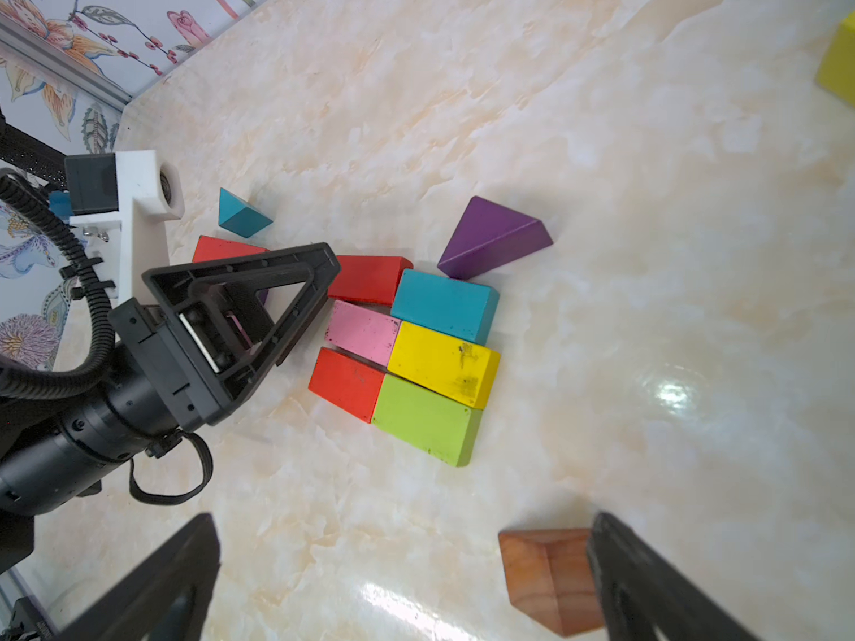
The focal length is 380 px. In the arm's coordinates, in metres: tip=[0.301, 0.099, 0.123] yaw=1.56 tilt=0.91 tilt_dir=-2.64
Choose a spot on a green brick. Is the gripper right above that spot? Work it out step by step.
Green brick: pixel (416, 414)
Spot straight below the gripper: (528, 497)
Gap right in the image: about -0.055 m
Gap up in the image: about 0.038 m
Image right, in the arm's axes = (cos(yaw), sin(yaw)) = (cos(1.56), sin(1.56)) = (0.011, 1.000)
Image up, in the arm's axes = (-sin(yaw), cos(yaw)) = (-1.000, 0.011)
Move = gap right * image right + gap up * image up = -0.055 * (0.011, 1.000) + 0.038 * (-1.000, 0.011) = (-0.039, -0.055) m
New position = tip + move = (0.301, 0.099) + (-0.039, -0.055) = (0.262, 0.044) m
Distance to move = sqrt((-0.039)^2 + (-0.055)^2) = 0.067 m
Lined up (within 0.02 m)? 0.067 >= 0.02, so no
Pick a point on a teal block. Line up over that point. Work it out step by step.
Teal block: pixel (450, 306)
Spot straight below the gripper: (528, 497)
Gap right in the image: about -0.032 m
Gap up in the image: about 0.095 m
Image right, in the arm's axes = (cos(yaw), sin(yaw)) = (cos(1.56), sin(1.56)) = (0.011, 1.000)
Image up, in the arm's axes = (-sin(yaw), cos(yaw)) = (-1.000, 0.011)
Move = gap right * image right + gap up * image up = -0.032 * (0.011, 1.000) + 0.095 * (-1.000, 0.011) = (-0.095, -0.031) m
New position = tip + move = (0.301, 0.099) + (-0.095, -0.031) = (0.206, 0.068) m
Distance to move = sqrt((-0.095)^2 + (-0.031)^2) = 0.100 m
Already lined up (within 0.02 m)? 0.100 >= 0.02, so no
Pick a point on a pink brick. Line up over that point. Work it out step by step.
Pink brick: pixel (363, 332)
Spot straight below the gripper: (528, 497)
Gap right in the image: about -0.094 m
Gap up in the image: about 0.088 m
Image right, in the arm's axes = (cos(yaw), sin(yaw)) = (cos(1.56), sin(1.56)) = (0.011, 1.000)
Image up, in the arm's axes = (-sin(yaw), cos(yaw)) = (-1.000, 0.011)
Move = gap right * image right + gap up * image up = -0.094 * (0.011, 1.000) + 0.088 * (-1.000, 0.011) = (-0.089, -0.093) m
New position = tip + move = (0.301, 0.099) + (-0.089, -0.093) = (0.212, 0.006) m
Distance to move = sqrt((-0.089)^2 + (-0.093)^2) = 0.129 m
Already lined up (within 0.02 m)? 0.129 >= 0.02, so no
